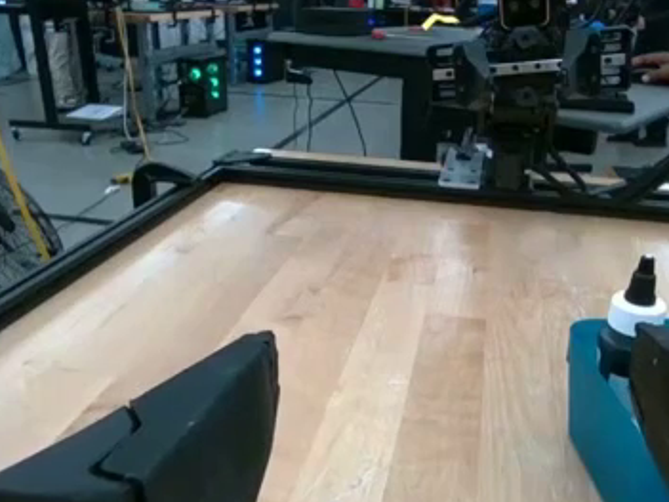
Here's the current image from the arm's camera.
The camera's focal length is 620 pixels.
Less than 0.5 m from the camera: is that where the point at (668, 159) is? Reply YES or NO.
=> NO
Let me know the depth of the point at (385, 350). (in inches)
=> 17.3 in
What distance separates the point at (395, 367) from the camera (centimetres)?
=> 42.0 cm
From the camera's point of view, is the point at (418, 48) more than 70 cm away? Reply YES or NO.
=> YES
